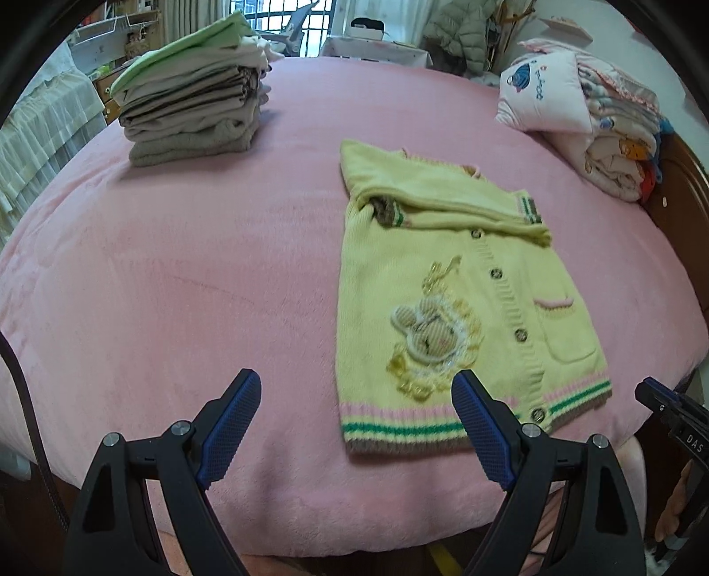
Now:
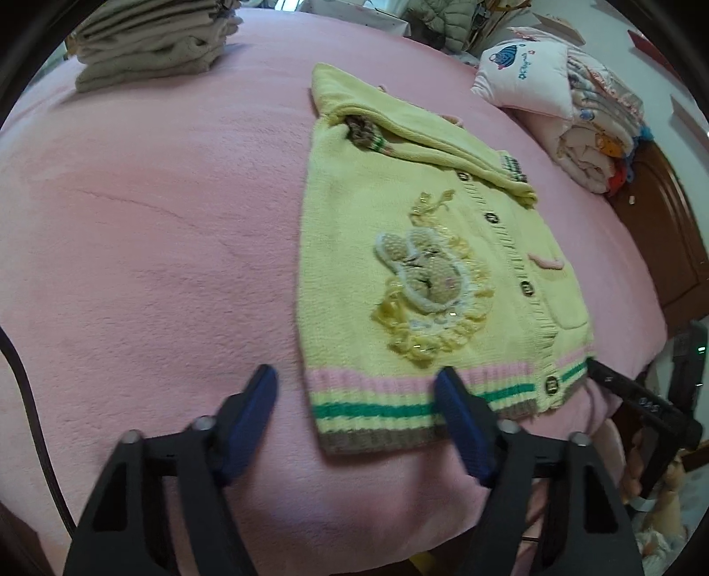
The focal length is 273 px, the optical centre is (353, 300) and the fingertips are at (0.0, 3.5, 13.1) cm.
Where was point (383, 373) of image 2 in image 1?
[391, 406]
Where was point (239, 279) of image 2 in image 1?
[296, 348]
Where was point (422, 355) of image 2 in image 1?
[418, 394]
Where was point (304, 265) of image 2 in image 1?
[339, 338]
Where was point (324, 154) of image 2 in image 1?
[353, 242]
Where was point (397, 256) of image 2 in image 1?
[407, 323]
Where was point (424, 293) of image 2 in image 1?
[424, 351]
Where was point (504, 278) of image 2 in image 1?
[498, 330]
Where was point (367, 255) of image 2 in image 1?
[385, 324]
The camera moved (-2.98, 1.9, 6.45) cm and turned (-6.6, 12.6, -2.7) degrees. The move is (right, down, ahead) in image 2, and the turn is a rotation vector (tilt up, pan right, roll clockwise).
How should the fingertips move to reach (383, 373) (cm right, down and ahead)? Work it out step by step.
In image 1: (391, 406)
Lens distortion: small
Without the rotation = (391, 406) rotated by (6.6, -12.6, 2.7) degrees = (326, 371)
Shift in x = 326 - 383 = -57 px
Pixels from centre = 326 - 353 = -27 px
Depth = (focal length * move right - pixels from centre * move ahead) / shift = (273 * (-2.98) - (-27) * 6.45) / (-57) = (-813.54 - (-174.15)) / (-57) = -639.39 / (-57) = 11.2 cm
Right of the camera = (x - centre x) * depth / focal length = (383 - 353) * 11.2 / 273 = 1.2 cm
Down from the camera = (y - centre y) * depth / focal length = (373 - 300) * 11.2 / 273 = 3.0 cm
From the fingertips = (right, down, depth) - fingertips = (1.2, 3.0, 11.2) - (0.0, 3.5, 13.1) = (1.2, -0.5, -1.9) cm
Between the fingers? yes
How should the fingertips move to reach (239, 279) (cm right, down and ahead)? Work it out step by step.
In image 1: (296, 348)
Lens distortion: small
Without the rotation = (296, 348) rotated by (6.6, -12.6, 2.7) degrees = (229, 314)
Shift in y = 314 - 279 = 35 px
Pixels from centre = 314 - 300 = 14 px
Depth = (focal length * move down - pixels from centre * move ahead) / shift = (273 * 1.9 - 14 * 6.45) / 35 = (518.7 - 90.3) / 35 = 428.4 / 35 = 12.2 cm
Right of the camera ≈ -5.5 cm
Down from the camera ≈ -1.0 cm
From the fingertips = (right, down, depth) - fingertips = (-5.5, -1.0, 12.2) - (0.0, 3.5, 13.1) = (-5.5, -4.5, -0.9) cm
Between the fingers? no
